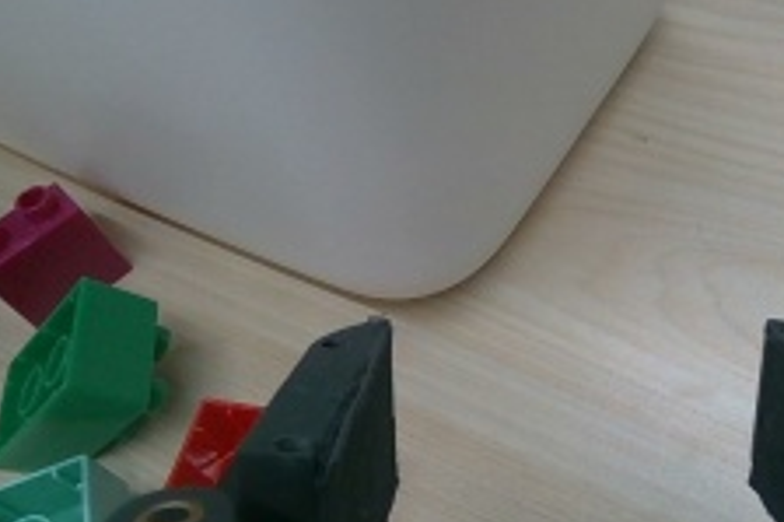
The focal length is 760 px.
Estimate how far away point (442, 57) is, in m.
0.147
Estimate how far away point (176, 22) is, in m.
0.140
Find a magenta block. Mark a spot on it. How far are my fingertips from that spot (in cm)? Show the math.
Where the fingertips would meet: pixel (569, 369), depth ≈ 11.2 cm
Magenta block: pixel (33, 250), depth ≈ 20.6 cm
Forward = object depth - fingertip depth = 20.6 - 11.2 = 9.4 cm
Right of the fingertips ≈ -13.8 cm
Down from the fingertips ≈ -2.7 cm
Straight-line distance = √(forward² + right² + down²) = √(9.4² + (-13.8)² + (-2.7)²) = 16.9 cm
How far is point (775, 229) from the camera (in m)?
0.214
